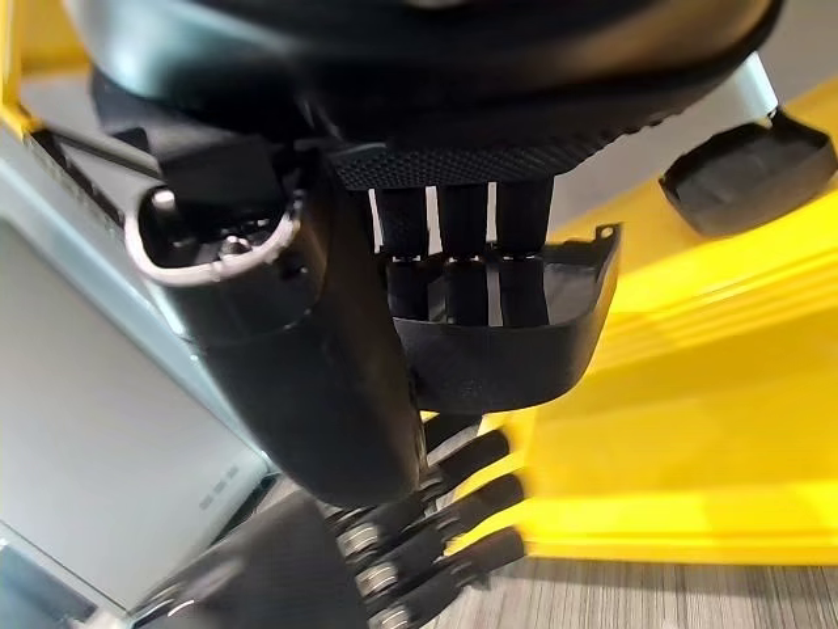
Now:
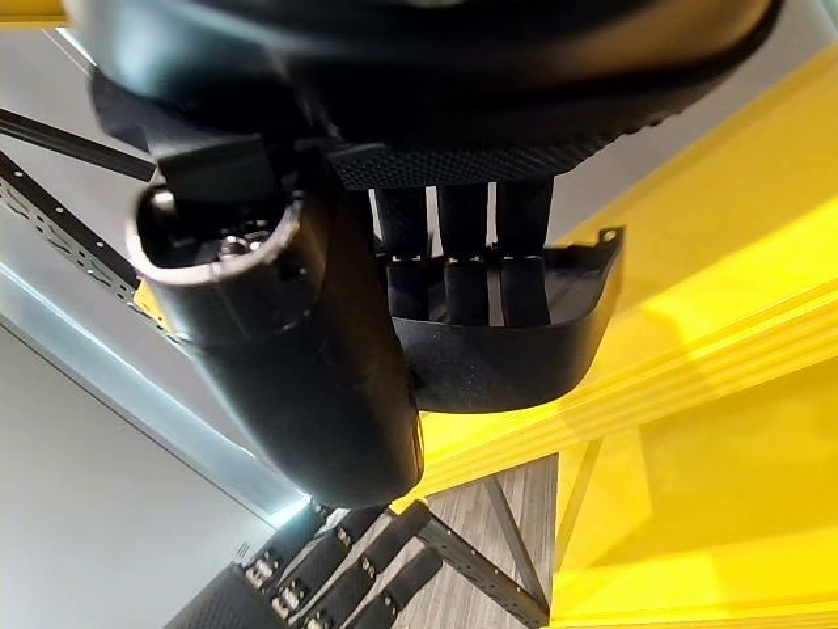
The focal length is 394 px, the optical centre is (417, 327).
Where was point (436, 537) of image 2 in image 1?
hidden
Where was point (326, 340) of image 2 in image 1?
on the gripper
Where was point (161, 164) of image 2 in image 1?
on the gripper
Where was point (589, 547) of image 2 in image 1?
hidden
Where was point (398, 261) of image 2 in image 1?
moved
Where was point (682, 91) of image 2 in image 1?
on the gripper
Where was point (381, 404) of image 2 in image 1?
on the gripper
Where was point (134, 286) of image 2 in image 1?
hidden
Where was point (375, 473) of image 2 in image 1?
on the gripper
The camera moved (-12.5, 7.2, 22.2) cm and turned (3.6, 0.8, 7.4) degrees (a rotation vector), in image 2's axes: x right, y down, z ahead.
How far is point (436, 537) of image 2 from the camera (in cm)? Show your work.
Same point in image 1: hidden, so can't triangulate
Depth ≈ 56.5 cm
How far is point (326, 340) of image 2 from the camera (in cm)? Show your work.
Same point in image 1: it moves with the camera, so can't triangulate
Depth ≈ 6.2 cm
